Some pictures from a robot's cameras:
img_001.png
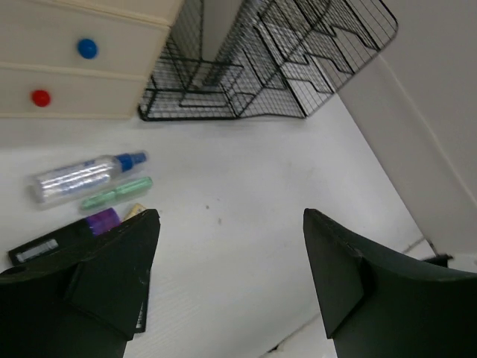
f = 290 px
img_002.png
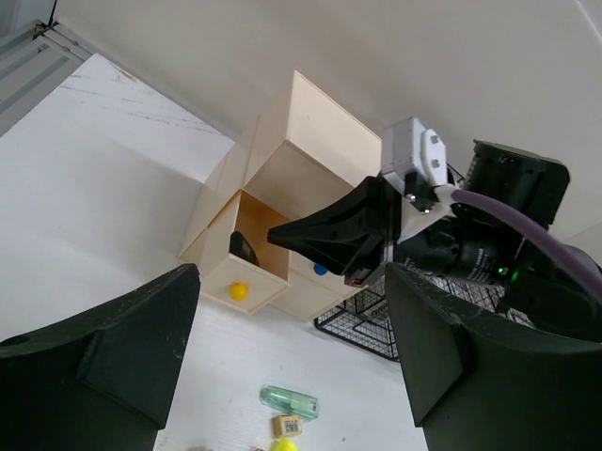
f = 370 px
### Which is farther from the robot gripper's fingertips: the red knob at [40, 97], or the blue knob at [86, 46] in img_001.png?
the red knob

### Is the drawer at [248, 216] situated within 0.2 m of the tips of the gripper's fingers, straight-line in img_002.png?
no

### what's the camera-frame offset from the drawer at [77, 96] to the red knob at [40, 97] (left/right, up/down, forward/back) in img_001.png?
0.025 m left, 0.009 m down, 0.028 m back

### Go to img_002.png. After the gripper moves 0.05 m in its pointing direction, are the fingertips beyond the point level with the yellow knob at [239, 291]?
no

